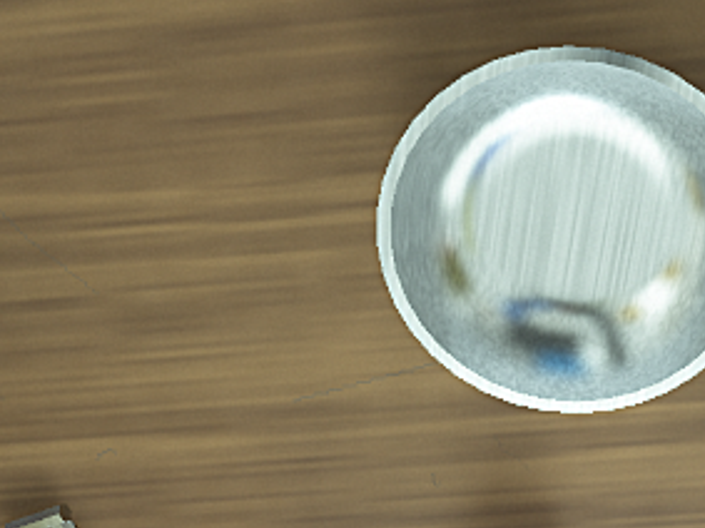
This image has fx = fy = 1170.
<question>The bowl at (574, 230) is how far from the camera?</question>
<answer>Approximately 278 mm</answer>
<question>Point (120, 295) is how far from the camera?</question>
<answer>Approximately 315 mm</answer>
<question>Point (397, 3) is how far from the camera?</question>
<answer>Approximately 270 mm</answer>
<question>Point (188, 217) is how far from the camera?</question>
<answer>Approximately 303 mm</answer>
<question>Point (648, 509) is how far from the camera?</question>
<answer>Approximately 309 mm</answer>
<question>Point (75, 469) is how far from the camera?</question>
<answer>Approximately 340 mm</answer>
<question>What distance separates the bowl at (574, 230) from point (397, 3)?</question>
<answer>Approximately 67 mm</answer>
